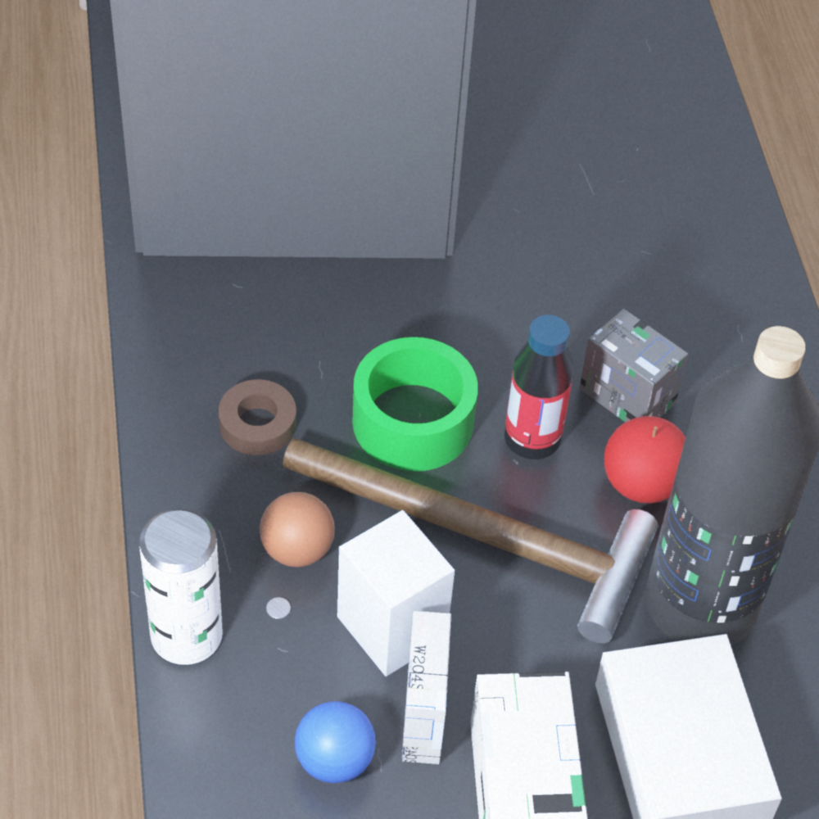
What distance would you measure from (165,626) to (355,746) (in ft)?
0.541

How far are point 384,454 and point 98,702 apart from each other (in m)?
1.023

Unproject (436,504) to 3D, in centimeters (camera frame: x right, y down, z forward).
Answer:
(2.1, 7.4, 150.7)

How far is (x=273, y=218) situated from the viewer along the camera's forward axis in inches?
64.83

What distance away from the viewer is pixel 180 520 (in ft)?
4.452

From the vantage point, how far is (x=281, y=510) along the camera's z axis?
4.796 feet

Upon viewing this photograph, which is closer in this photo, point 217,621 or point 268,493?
point 217,621

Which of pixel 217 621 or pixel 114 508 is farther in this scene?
pixel 114 508

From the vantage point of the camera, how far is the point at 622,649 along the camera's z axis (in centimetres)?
140.9

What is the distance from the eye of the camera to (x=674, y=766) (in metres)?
1.354

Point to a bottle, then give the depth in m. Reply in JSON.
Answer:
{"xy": [735, 494], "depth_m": 1.308}

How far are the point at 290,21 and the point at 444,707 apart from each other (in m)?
0.528

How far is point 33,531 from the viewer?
259.1 centimetres

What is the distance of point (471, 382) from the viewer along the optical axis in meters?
1.551

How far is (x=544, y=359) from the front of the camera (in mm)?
1479

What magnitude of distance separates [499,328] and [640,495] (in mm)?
217

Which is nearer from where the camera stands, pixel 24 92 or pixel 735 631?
pixel 735 631

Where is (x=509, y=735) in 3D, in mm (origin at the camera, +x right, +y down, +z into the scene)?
(69, 223, 1338)
